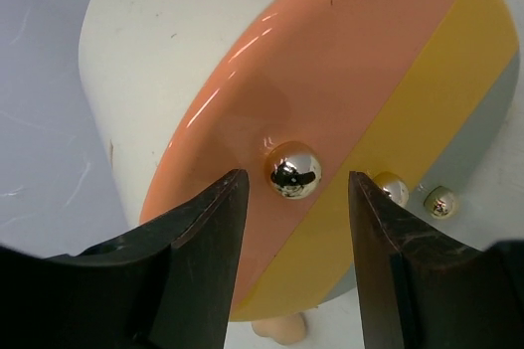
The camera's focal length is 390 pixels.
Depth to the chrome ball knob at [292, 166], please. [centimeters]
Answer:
15.5
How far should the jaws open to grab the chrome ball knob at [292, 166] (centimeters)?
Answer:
2.2
